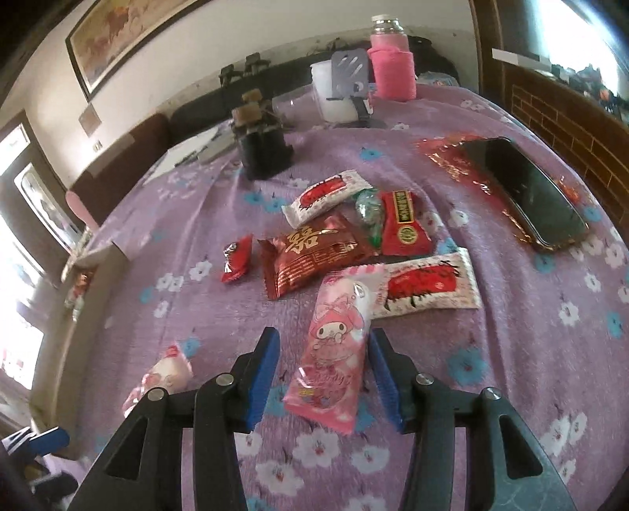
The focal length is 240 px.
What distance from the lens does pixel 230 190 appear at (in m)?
0.270

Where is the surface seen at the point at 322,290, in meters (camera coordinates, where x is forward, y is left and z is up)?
(0.144, -0.001, -0.012)

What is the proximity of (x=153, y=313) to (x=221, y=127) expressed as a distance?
21.21 inches

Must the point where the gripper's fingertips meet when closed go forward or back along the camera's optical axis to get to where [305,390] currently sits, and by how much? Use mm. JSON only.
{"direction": "back", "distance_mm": 25}

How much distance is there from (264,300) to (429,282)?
10.9 cm

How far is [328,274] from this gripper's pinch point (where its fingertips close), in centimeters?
4.4

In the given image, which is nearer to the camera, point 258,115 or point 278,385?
point 278,385

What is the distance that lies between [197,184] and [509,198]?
0.401m

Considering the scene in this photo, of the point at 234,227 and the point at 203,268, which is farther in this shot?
the point at 234,227

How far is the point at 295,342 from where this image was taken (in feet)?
0.466

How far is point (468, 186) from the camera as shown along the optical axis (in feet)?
0.588

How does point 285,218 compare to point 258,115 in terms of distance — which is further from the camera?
point 258,115

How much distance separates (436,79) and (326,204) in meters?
1.055

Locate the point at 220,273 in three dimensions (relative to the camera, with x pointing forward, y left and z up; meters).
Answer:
(0.194, 0.085, -0.002)

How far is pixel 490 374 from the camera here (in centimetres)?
9.8

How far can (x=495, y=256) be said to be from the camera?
137 mm

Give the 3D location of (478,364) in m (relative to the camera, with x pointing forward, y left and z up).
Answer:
(0.103, -0.084, -0.050)

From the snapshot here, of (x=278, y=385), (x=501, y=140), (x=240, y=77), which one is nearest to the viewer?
(x=278, y=385)

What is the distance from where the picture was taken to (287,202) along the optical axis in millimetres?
228

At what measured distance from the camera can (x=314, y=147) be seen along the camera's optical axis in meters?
0.271

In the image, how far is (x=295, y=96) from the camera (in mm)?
328

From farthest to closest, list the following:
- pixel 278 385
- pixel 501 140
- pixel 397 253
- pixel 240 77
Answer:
pixel 240 77
pixel 501 140
pixel 397 253
pixel 278 385

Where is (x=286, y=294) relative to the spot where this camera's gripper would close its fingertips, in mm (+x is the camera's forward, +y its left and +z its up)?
(35, 24, 20)

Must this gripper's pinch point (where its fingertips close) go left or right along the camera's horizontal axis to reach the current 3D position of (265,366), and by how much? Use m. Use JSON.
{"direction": "left", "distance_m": 0.024}

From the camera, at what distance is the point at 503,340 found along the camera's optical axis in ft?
0.346

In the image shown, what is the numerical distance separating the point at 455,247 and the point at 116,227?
0.556 m
